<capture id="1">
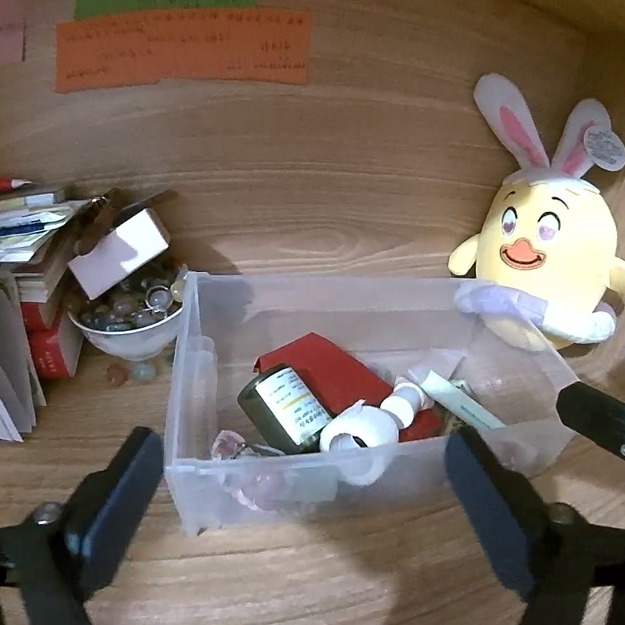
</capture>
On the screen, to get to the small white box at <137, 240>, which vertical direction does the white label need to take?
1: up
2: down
1
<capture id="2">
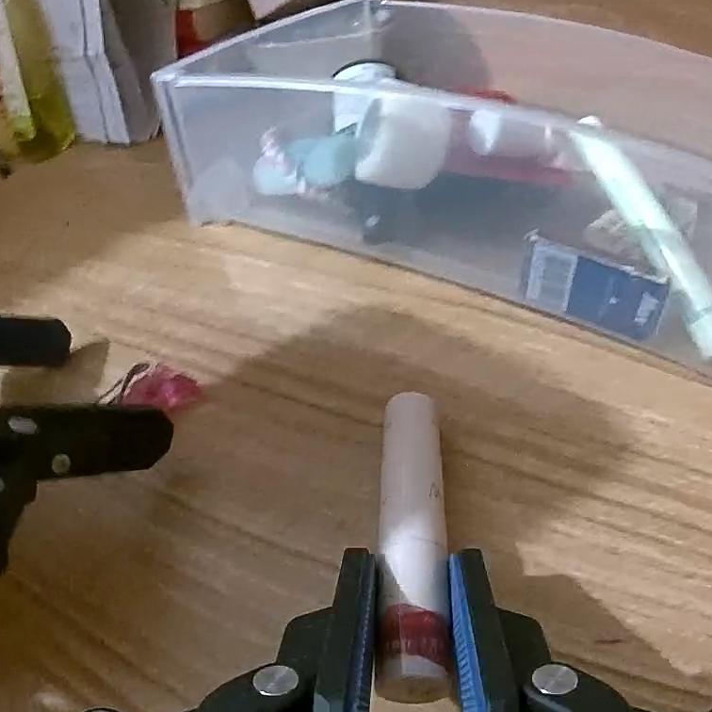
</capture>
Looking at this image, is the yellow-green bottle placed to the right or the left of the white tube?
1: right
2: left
2
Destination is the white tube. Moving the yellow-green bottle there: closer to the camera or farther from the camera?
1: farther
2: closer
2
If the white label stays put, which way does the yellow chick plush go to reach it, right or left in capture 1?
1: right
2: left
2
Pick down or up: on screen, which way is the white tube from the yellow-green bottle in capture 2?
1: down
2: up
1
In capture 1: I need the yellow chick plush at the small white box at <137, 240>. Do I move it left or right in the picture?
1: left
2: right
1
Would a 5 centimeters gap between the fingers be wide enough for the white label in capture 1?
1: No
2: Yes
2
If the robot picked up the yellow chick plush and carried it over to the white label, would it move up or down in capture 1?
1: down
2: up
1
